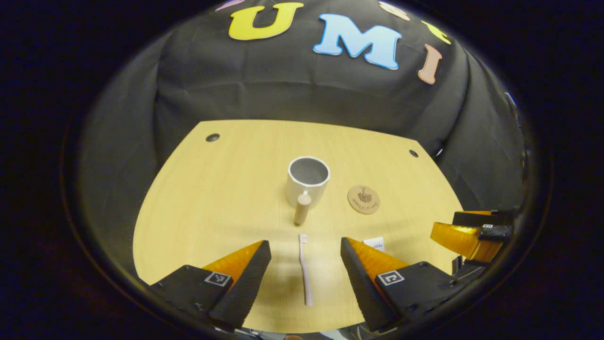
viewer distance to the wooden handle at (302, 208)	24 cm.
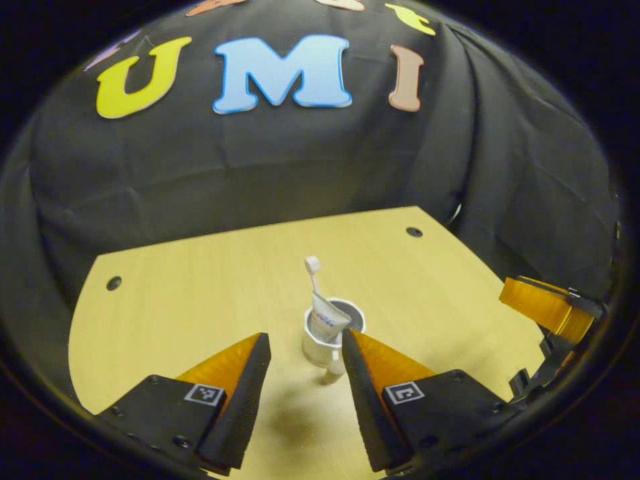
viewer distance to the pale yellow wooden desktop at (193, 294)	46 cm.
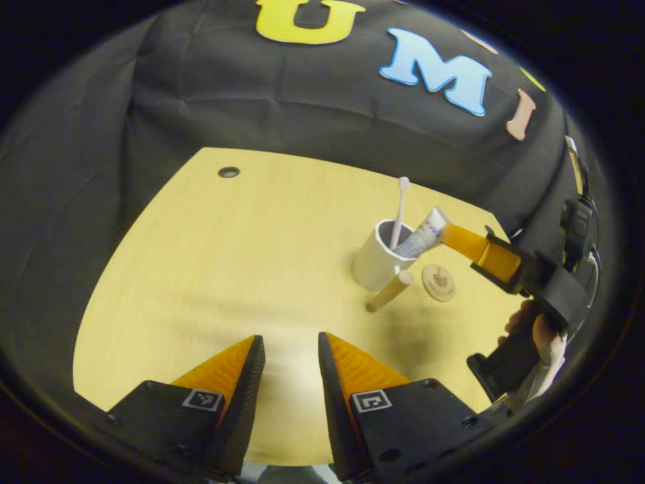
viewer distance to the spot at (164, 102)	46 cm.
